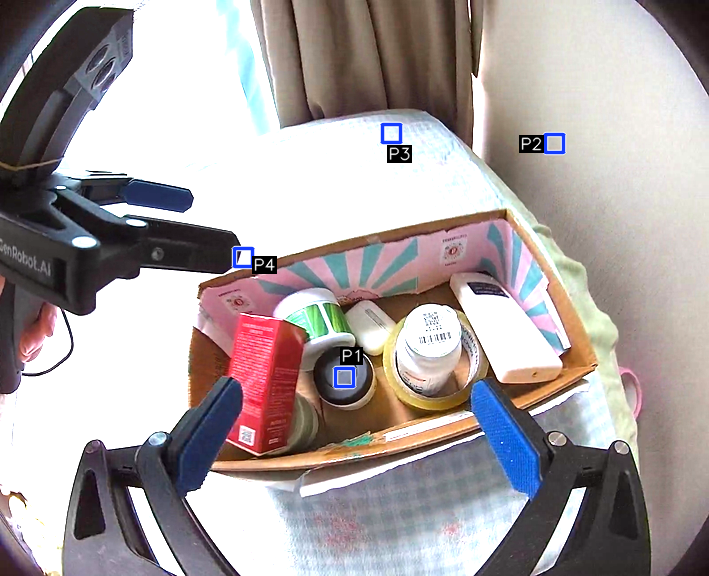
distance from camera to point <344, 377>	23 cm
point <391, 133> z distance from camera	51 cm
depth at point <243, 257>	39 cm
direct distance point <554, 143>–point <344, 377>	60 cm
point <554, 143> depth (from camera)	38 cm
